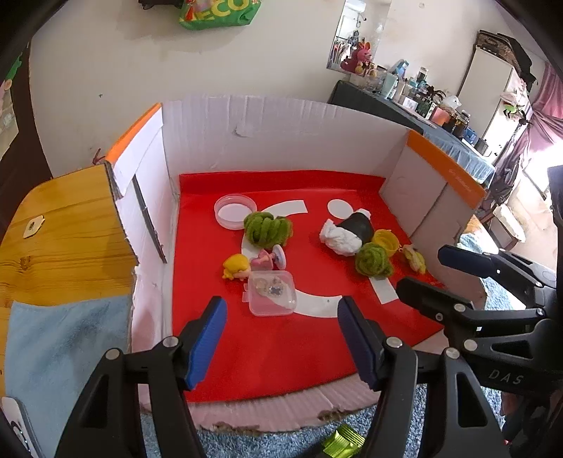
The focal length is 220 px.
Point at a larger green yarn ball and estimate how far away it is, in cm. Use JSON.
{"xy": [264, 231], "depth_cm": 17.4}
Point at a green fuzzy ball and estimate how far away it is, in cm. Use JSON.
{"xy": [372, 260], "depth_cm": 17.1}
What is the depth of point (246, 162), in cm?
20.9
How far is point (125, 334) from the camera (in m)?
0.122
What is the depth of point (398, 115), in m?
0.671
